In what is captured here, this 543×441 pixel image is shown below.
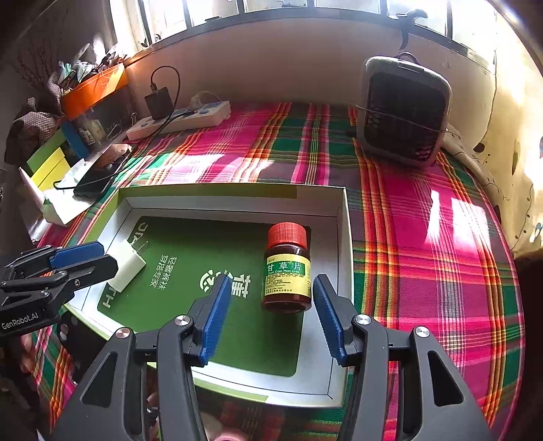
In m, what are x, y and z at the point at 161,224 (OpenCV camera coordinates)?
(-0.113, -0.003, 0.198)

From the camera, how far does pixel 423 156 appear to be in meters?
0.198

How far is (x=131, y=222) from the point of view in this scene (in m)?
0.207

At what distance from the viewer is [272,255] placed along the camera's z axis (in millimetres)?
128

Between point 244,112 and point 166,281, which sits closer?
point 166,281

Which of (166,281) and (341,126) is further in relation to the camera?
(341,126)

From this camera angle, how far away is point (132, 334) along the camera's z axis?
6.3cm

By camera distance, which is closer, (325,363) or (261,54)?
(325,363)

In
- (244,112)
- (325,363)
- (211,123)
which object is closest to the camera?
(325,363)

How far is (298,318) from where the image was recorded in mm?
132

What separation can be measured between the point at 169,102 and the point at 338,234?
0.444 meters

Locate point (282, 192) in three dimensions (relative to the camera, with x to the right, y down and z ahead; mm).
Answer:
(10, -28, 167)

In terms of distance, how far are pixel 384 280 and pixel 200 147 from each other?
0.977 feet

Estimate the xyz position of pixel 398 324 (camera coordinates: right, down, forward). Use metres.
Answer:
(0.093, 0.070, 0.118)

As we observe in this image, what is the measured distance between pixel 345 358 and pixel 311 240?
11.1 cm

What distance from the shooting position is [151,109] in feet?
1.134

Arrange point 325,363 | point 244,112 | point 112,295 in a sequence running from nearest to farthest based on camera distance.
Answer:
point 325,363, point 112,295, point 244,112

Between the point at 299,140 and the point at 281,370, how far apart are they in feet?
0.904

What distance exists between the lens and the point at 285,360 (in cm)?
11.5

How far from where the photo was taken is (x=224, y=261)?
165mm

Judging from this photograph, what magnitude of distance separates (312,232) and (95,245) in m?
0.204

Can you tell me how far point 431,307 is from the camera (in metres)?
0.119

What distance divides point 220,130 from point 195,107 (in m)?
0.103
